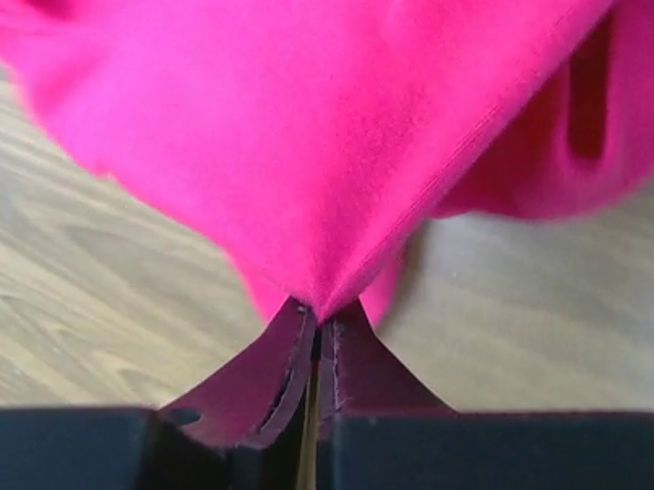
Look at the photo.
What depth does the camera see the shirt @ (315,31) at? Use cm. 17.1 cm
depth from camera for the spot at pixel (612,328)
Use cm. 19.0 cm
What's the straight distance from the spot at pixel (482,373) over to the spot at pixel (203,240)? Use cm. 12.2 cm
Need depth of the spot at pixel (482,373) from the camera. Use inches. 8.6 in
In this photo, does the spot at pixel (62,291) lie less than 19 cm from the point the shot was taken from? no
